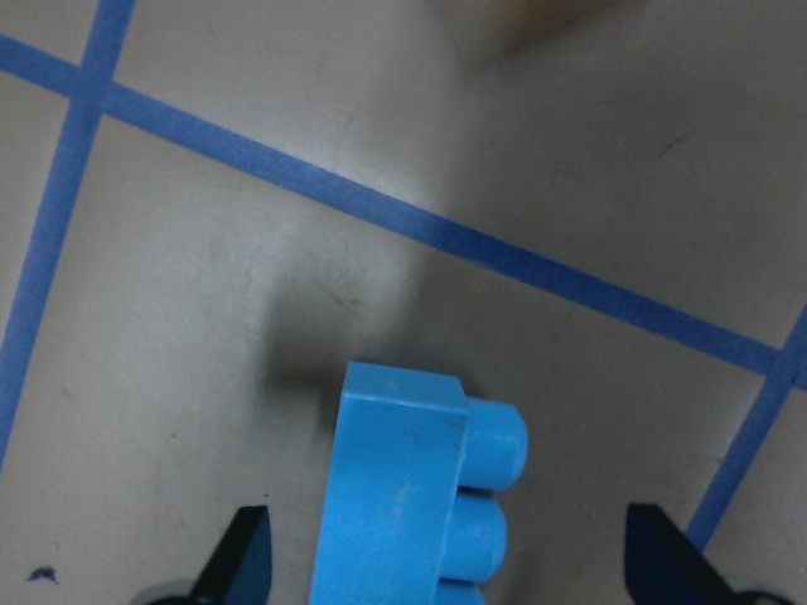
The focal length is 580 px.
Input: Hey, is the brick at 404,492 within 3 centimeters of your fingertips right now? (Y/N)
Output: Y.
